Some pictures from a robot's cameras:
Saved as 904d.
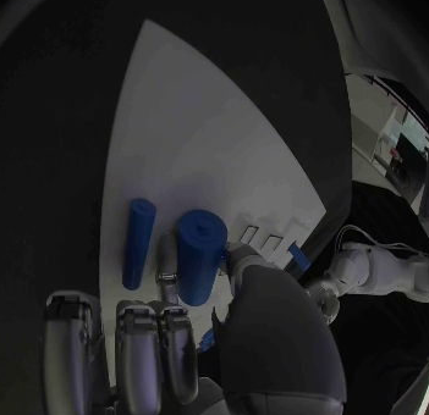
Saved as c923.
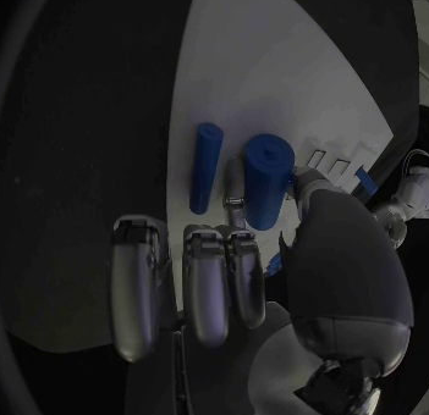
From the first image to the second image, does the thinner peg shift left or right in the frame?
Right.
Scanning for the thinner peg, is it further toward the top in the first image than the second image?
No.
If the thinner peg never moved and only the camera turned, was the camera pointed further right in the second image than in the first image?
No.
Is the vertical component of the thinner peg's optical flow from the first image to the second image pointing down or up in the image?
Up.
